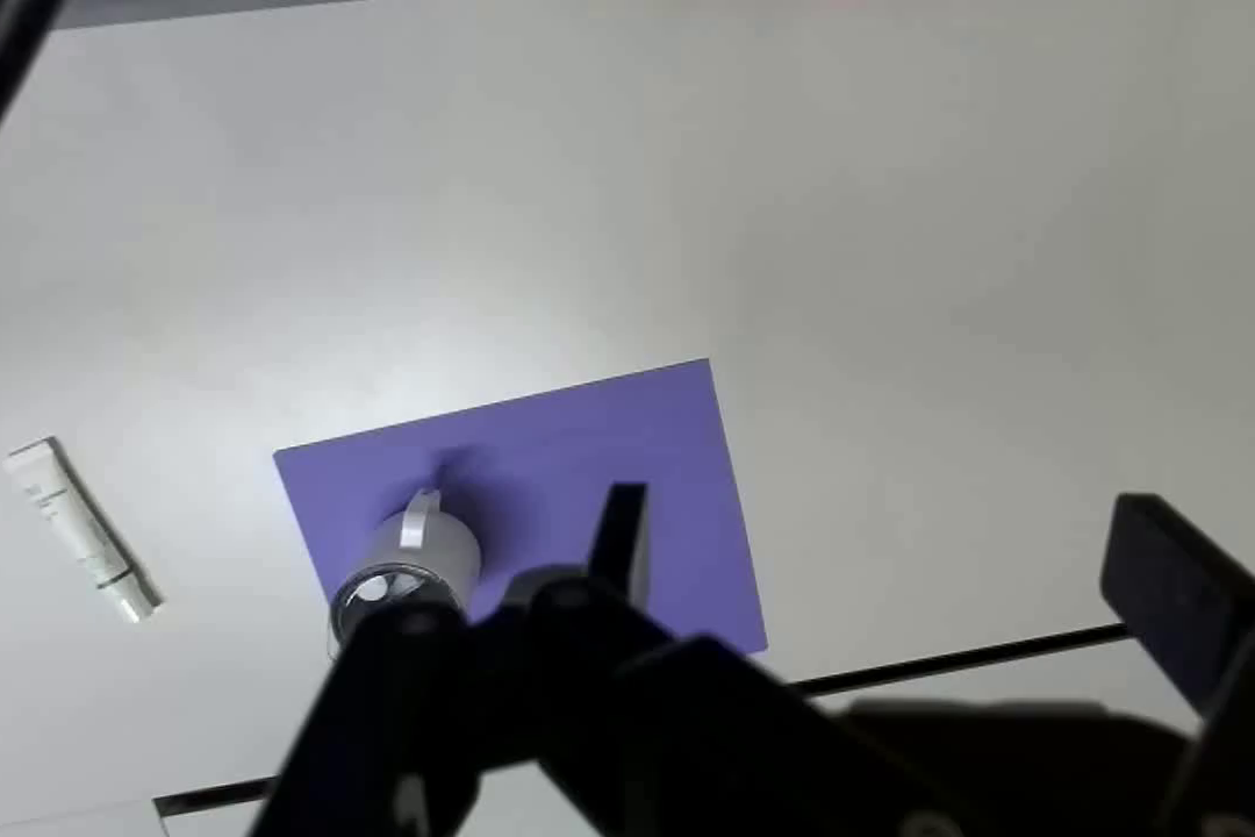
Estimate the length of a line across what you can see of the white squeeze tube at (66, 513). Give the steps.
Actual span ≈ 14.2 cm
Edge pixels: (23, 448), (137, 621)
Apparent span = sqrt((137 - 23)^2 + (621 - 448)^2) = 207 px
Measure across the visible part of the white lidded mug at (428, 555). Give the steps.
Actual span ≈ 9.8 cm
Edge pixels: (347, 578), (478, 542)
Apparent span = sqrt((478 - 347)^2 + (578 - 542)^2) = 136 px
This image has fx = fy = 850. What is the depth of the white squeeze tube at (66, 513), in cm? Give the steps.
Depth = focal length * actual span / apparent span = 850 * 14.2 / 207 = 58.3 cm
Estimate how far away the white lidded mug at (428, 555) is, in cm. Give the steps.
Depth = focal length * actual span / apparent span = 850 * 9.8 / 136 = 61.2 cm
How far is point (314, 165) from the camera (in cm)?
56.3
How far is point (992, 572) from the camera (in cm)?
73.2
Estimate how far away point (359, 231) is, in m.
0.579
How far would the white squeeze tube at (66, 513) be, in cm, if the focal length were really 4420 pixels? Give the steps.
Depth = focal length * actual span / apparent span = 4420 * 14.2 / 207 = 303.2 cm
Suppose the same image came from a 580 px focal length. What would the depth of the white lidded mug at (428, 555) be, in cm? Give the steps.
Depth = focal length * actual span / apparent span = 580 * 9.8 / 136 = 41.8 cm
